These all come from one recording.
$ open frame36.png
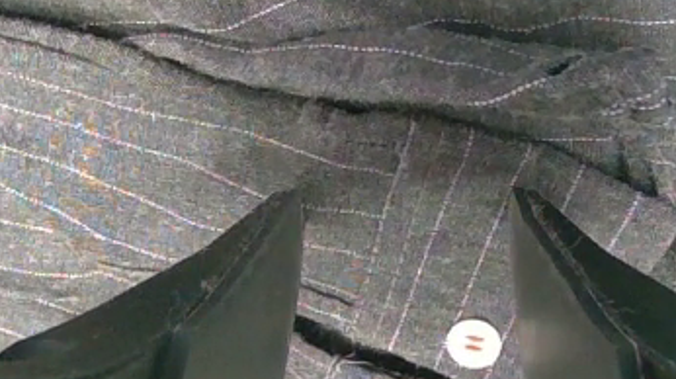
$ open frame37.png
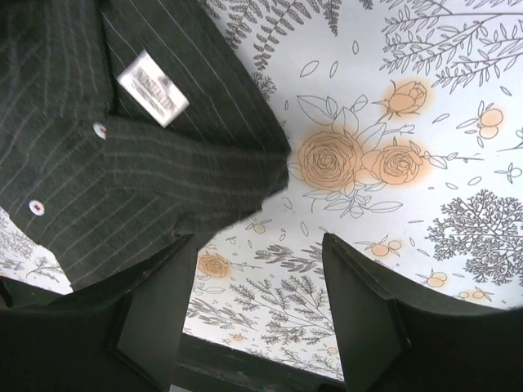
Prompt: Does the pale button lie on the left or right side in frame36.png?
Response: right

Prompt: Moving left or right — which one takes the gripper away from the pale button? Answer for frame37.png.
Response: right

